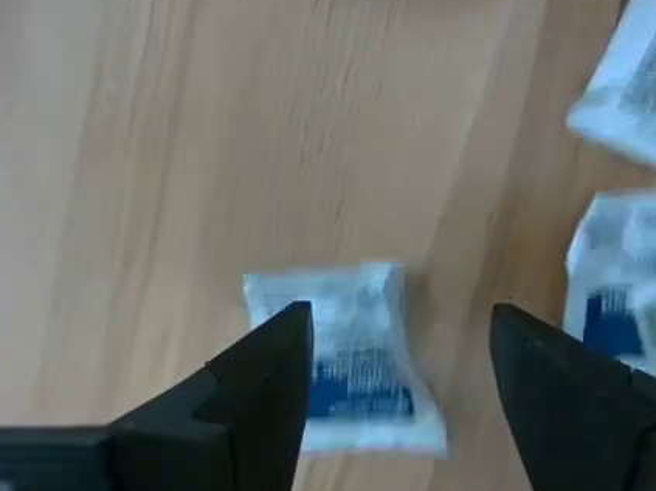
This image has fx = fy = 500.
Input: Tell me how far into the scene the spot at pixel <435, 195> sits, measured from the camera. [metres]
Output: 0.116
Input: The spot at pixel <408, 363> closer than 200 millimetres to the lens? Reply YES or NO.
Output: YES
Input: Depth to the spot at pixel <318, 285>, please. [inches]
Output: 4.8
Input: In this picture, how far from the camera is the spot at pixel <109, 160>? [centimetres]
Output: 12.5
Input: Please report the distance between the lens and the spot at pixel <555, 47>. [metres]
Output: 0.105
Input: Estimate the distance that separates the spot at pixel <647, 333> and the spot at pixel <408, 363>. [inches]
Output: 2.2
